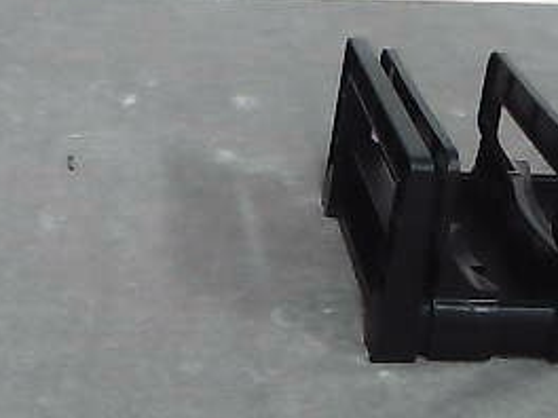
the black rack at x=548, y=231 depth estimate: 38.4 cm
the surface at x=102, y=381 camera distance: 31.8 cm
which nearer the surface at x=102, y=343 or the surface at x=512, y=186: The surface at x=102, y=343
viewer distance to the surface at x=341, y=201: 42.7 cm
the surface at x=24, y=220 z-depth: 40.6 cm
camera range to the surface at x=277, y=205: 43.9 cm
